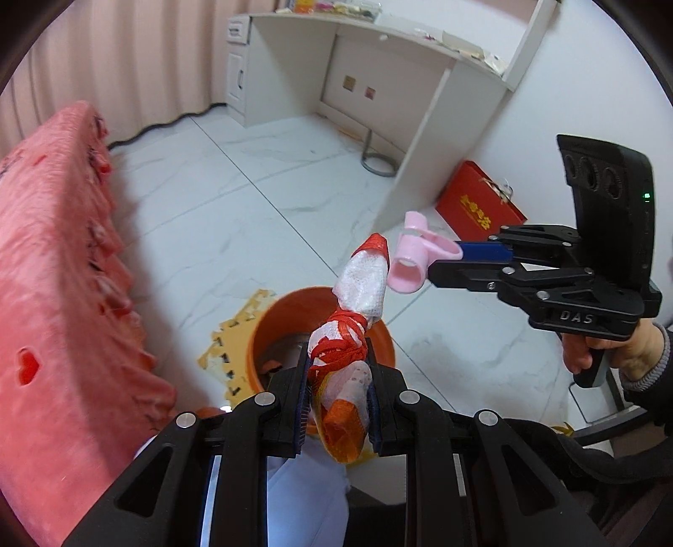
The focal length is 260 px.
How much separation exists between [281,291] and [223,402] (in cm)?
37.4

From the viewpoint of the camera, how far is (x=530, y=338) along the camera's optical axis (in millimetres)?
884

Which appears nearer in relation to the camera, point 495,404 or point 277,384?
point 277,384

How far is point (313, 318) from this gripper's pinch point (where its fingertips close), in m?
0.41

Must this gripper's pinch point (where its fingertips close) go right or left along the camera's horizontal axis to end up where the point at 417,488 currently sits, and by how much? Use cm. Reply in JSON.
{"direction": "right", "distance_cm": 2.0}

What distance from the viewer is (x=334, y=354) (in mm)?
96

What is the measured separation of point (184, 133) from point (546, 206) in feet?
6.22

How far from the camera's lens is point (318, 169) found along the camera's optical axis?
3.697 feet

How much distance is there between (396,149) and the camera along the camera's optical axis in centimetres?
123.9

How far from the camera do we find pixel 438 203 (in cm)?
111.7

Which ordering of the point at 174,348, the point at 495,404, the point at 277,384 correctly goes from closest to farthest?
the point at 277,384 → the point at 174,348 → the point at 495,404

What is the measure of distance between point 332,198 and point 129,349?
0.92 metres

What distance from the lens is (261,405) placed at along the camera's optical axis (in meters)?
0.07

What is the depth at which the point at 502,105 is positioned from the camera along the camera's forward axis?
67.7cm

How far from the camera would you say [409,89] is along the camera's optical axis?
97.5 cm

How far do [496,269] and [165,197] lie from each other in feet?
3.83

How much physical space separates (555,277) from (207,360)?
0.74 metres

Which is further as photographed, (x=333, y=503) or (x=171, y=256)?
(x=171, y=256)

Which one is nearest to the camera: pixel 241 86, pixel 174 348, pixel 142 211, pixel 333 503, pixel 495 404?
pixel 333 503

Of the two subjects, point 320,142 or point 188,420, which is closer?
point 188,420

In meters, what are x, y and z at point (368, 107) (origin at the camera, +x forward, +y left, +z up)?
(1.204, -0.198, 1.044)

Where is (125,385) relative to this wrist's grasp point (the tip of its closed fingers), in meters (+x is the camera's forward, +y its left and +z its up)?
(0.154, 0.323, -0.113)

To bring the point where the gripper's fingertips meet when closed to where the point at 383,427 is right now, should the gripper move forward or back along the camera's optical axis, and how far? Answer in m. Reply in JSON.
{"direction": "back", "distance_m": 0.063}

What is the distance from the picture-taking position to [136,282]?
0.68 m

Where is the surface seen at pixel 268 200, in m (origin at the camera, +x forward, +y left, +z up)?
(0.966, 0.259, 0.354)

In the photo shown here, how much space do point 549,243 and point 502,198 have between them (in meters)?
0.93

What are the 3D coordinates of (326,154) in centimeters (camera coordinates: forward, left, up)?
(121.3, 4.0, 70.3)
